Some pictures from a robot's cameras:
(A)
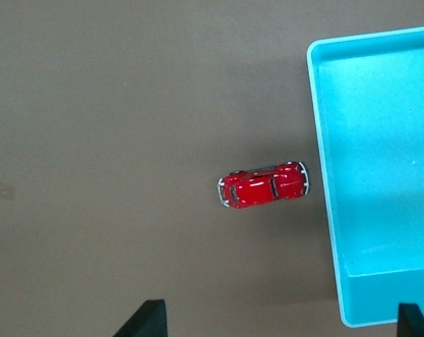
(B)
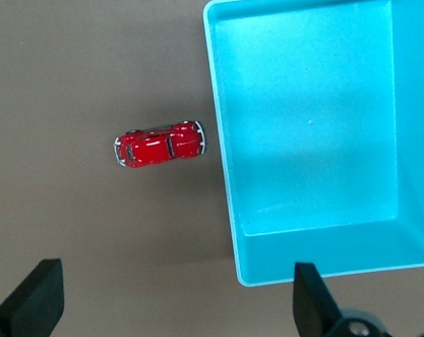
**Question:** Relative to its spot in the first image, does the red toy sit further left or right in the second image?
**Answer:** left

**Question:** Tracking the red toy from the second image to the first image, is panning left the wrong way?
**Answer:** yes

